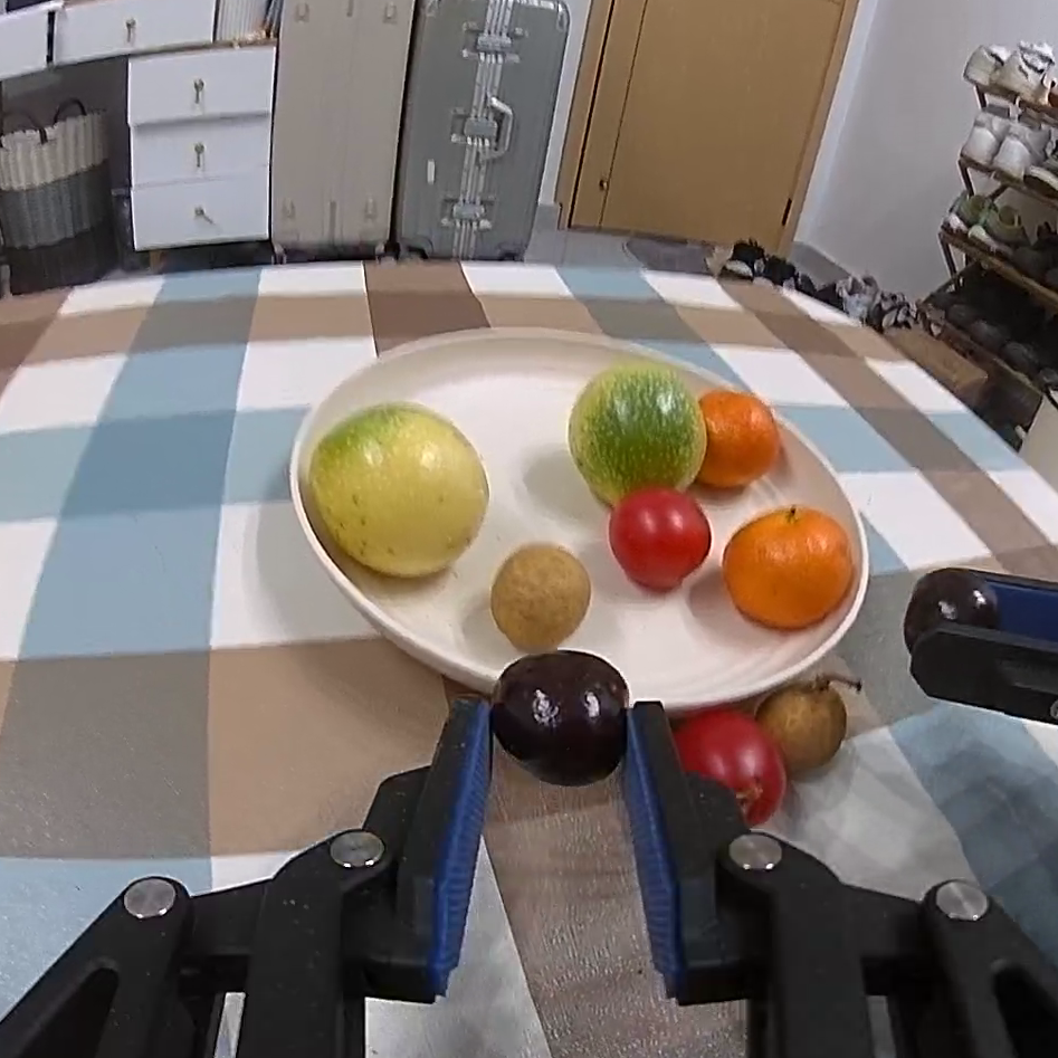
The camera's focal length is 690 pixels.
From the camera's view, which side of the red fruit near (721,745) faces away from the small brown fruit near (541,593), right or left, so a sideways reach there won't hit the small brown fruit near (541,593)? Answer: right
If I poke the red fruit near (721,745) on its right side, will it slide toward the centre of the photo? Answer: yes
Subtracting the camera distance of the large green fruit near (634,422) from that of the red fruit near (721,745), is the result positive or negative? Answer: negative
